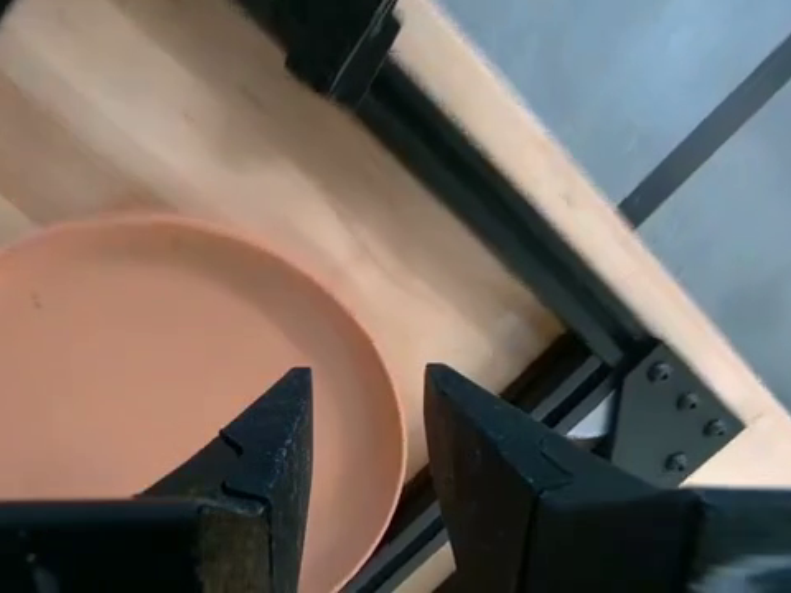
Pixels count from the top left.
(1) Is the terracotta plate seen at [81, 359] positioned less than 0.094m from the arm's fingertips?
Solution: No
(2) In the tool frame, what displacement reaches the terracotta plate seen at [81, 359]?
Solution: 0.099m left, 0.035m down, 0.081m forward
